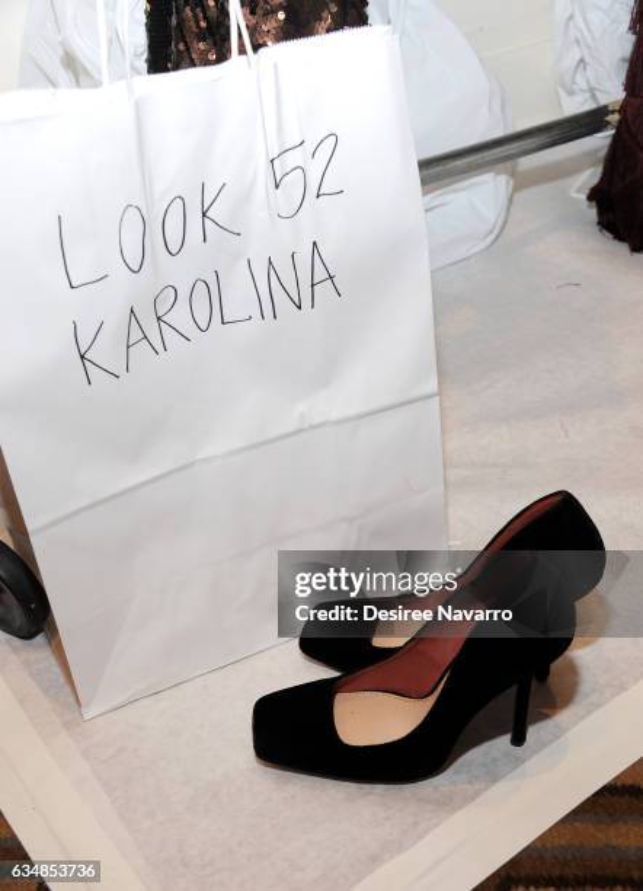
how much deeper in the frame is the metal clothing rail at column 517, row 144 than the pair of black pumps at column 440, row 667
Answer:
The metal clothing rail at column 517, row 144 sits 0.496 m further back.
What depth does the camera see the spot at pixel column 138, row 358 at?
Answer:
That's 1.020 m.
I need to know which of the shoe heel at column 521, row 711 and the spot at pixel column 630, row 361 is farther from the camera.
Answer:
My answer is the spot at pixel column 630, row 361.
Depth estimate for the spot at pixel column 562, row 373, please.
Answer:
Roughly 1.440 m.
